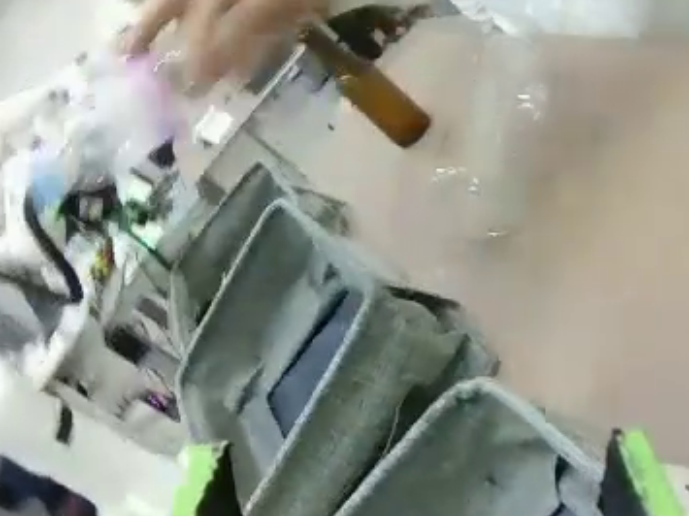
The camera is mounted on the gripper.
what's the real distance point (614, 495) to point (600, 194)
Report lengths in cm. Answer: 41.1 centimeters
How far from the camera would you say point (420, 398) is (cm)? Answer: 46.7 centimeters
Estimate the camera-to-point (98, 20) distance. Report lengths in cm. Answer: 509.3 centimeters
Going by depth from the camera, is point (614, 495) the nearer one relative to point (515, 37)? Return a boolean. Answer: true
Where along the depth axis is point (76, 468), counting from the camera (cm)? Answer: 92.5 centimeters
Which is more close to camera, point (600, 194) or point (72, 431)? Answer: point (600, 194)
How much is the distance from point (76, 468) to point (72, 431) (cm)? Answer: 5.4 centimeters
